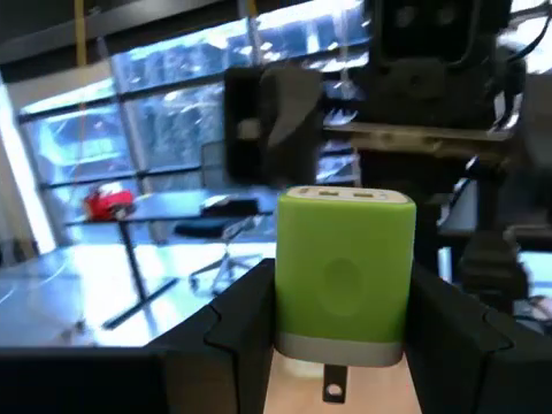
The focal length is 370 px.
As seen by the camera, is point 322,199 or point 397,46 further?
point 397,46

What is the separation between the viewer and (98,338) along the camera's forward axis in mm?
2564

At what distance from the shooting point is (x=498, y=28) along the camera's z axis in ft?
0.57

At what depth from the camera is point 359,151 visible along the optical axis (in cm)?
18.3

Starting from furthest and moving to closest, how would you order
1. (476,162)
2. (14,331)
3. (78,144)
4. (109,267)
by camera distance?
(78,144), (109,267), (14,331), (476,162)

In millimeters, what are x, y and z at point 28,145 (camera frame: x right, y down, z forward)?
(-2887, -719, 4508)

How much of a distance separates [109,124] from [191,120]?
98.4cm

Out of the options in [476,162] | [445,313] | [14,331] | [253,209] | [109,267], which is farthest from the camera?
[109,267]

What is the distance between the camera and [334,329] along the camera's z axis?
0.289 feet

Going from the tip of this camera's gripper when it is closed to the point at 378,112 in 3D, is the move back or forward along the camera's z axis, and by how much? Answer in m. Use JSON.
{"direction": "forward", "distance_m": 0.069}

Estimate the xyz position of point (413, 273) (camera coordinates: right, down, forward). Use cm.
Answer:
(3.5, 1.7, 9.2)

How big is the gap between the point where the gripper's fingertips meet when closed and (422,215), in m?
0.89

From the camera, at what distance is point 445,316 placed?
0.240 feet

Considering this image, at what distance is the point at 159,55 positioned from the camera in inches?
144.68

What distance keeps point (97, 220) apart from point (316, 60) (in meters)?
2.19

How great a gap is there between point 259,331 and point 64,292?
3934mm

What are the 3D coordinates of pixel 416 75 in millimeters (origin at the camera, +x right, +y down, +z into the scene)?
(68, -63, 175)

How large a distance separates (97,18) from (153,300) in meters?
2.67

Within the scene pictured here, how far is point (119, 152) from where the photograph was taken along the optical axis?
4.20 m

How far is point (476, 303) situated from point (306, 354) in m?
0.04

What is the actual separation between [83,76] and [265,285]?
4561 mm

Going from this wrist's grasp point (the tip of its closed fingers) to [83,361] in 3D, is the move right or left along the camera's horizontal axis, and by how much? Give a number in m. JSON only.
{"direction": "left", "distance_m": 0.035}

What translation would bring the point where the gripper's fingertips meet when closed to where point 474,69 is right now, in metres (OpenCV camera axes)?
(0.078, -0.086, 0.063)

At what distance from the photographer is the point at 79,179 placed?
4.47 m

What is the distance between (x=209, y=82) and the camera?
3.64 metres
